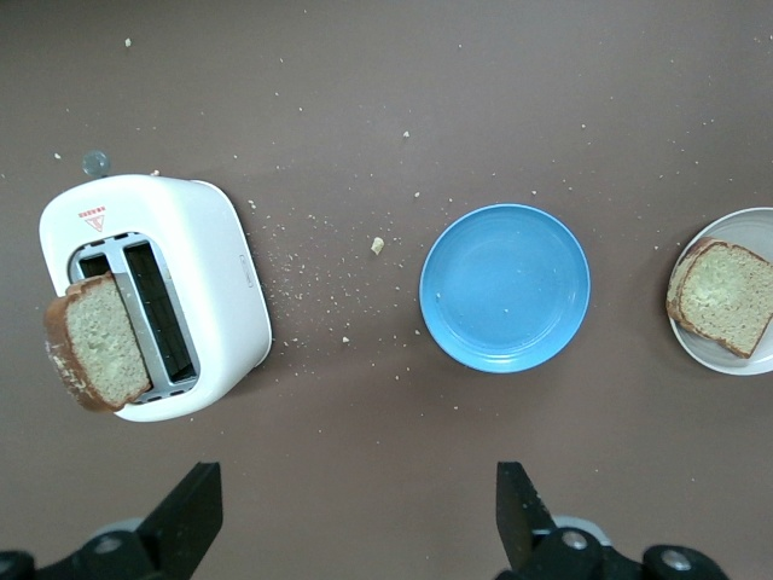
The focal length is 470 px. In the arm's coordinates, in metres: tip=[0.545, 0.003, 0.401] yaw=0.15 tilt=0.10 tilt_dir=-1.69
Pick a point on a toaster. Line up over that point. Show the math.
Toaster: at (167, 235)
Where the gripper would land: (391, 283)
Error right in the image ≈ -0.186 m
Error up in the image ≈ 0.072 m
Image right, in the arm's axes = (cos(yaw), sin(yaw)) = (cos(0.15), sin(0.15)) = (0.989, 0.149)
Image up, in the arm's axes = (-sin(yaw), cos(yaw)) = (-0.149, 0.989)
Move = error right × image right + error up × image up = -0.186 × (0.989, 0.149) + 0.072 × (-0.149, 0.989) = (-0.195, 0.043) m
New position = tip + move = (0.545, 0.003) + (-0.195, 0.043) = (0.350, 0.046) m
Distance to move = √((-0.195)² + 0.043²) = 0.200 m
Lined up before the move (within 0.02 m)? 0.200 ≥ 0.02, so no
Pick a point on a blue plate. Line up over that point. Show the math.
Blue plate: at (505, 274)
Where the gripper would land: (391, 283)
Error right in the image ≈ 0.136 m
Error up in the image ≈ 0.010 m
Image right, in the arm's axes = (cos(yaw), sin(yaw)) = (cos(0.15), sin(0.15)) = (0.989, 0.149)
Image up, in the arm's axes = (-sin(yaw), cos(yaw)) = (-0.149, 0.989)
Move = error right × image right + error up × image up = 0.136 × (0.989, 0.149) + 0.010 × (-0.149, 0.989) = (0.133, 0.030) m
New position = tip + move = (0.545, 0.003) + (0.133, 0.030) = (0.678, 0.033) m
Distance to move = √(0.133² + 0.030²) = 0.136 m
Lined up before the move (within 0.02 m)? 0.136 ≥ 0.02, so no
